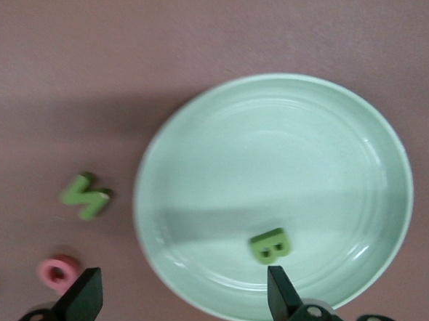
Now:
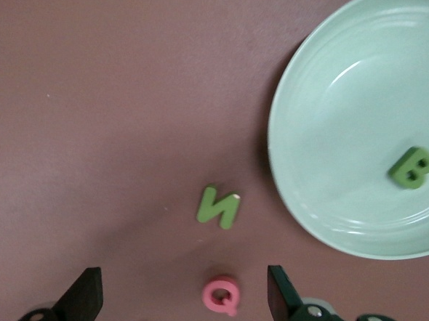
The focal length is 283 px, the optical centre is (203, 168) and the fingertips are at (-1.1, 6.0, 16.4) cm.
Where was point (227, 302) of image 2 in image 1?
[60, 281]
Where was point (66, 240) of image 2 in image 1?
out of view
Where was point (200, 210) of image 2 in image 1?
[66, 192]
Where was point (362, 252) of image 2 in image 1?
[190, 296]
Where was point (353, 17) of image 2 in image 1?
[275, 87]
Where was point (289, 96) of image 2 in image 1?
[189, 129]
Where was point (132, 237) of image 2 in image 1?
out of view
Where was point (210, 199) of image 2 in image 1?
[78, 187]
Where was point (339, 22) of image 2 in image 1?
[264, 85]
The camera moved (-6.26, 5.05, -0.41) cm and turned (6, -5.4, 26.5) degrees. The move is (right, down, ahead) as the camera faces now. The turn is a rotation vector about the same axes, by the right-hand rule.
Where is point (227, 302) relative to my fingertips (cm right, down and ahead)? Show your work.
Match in image 1: (60, 281)
Lens distortion: small
Corrected for the turn = (60, 281) rotated by (-6, 5.4, -26.5) degrees = (157, 360)
Disparity in x = 157 - 227 = -70 px
Pixels from centre = 157 - 203 = -46 px
Depth = (focal length * move right - pixels from centre * move ahead) / disparity = (283 * (-6.26) - (-46) * (-0.41)) / (-70) = (-1771.58 - 18.86) / (-70) = -1790.44 / (-70) = 25.6 cm
Right of the camera = (x - centre x) * depth / focal length = (227 - 203) * 25.6 / 283 = 2.2 cm
Down from the camera = (y - centre y) * depth / focal length = (302 - 168) * 25.6 / 283 = 12.1 cm
From the fingertips = (right, down, depth) - fingertips = (2.2, 12.1, 25.6) - (-1.1, 6.0, 16.4) = (3.3, 6.1, 9.2) cm
Is that point where the fingertips would close? no
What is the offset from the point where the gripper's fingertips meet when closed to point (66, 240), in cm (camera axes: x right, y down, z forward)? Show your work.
Match in image 1: out of view, so can't triangulate
Estimated depth: about 24.9 cm
Right of the camera: about -12.2 cm
Down from the camera: about 6.4 cm
From the fingertips = (right, down, depth) - fingertips = (-12.2, 6.4, 24.9) - (-1.1, 6.0, 16.4) = (-11.1, 0.4, 8.5) cm
Is that point where the fingertips would close? no
